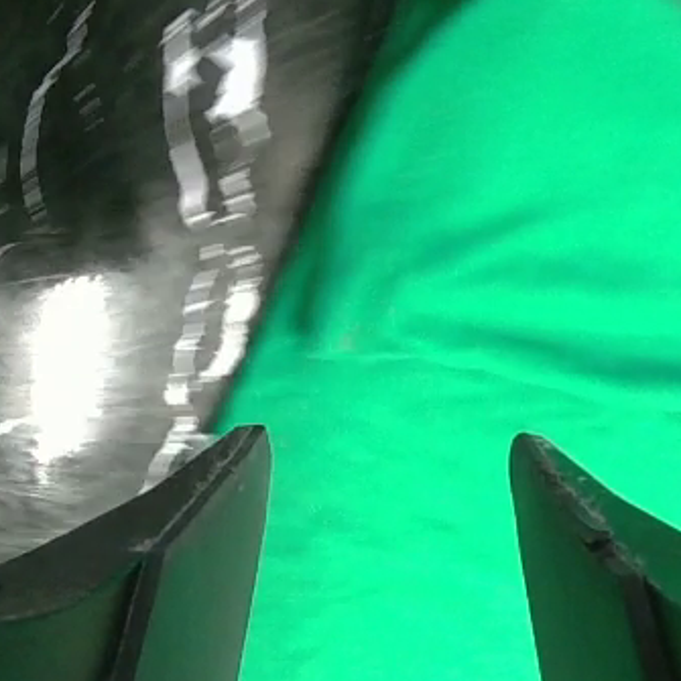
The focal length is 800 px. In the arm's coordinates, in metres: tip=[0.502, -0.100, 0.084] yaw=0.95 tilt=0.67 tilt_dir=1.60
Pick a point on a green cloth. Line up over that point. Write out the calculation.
Green cloth: at (588, 238)
Spot straight below the gripper: (251, 320)
Offset right in the picture: about 0.112 m
Offset up in the picture: about 0.003 m
Picture right, in the arm's axes = (cos(yaw), sin(yaw)) = (cos(0.95), sin(0.95)) = (0.582, 0.813)
Picture up, in the arm's axes = (-sin(yaw), cos(yaw)) = (-0.813, 0.582)
Move = offset right * picture right + offset up * picture up = 0.112 * (0.582, 0.813) + 0.003 * (-0.813, 0.582) = (0.063, 0.093) m
Goal = tip + move = (0.502, -0.100) + (0.063, 0.093) = (0.565, -0.007) m
Length of the move = sqrt(0.063^2 + 0.093^2) = 0.112 m
Lined up to begin with (within 0.02 m)? 0.112 >= 0.02, so no
